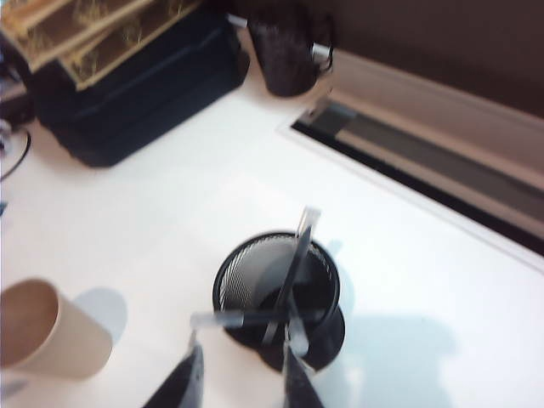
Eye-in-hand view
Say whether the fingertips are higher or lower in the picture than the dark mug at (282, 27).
Lower.
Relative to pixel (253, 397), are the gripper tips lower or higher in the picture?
Higher.
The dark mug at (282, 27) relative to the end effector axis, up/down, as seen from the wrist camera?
Up 1.7 cm.
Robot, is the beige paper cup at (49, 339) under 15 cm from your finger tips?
Nope.
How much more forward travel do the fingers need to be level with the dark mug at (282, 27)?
Approx. 44.8 cm.
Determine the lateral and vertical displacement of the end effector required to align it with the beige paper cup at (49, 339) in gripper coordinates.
Left 16.2 cm and down 15.4 cm.
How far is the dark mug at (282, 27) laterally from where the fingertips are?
Right 0.6 cm.
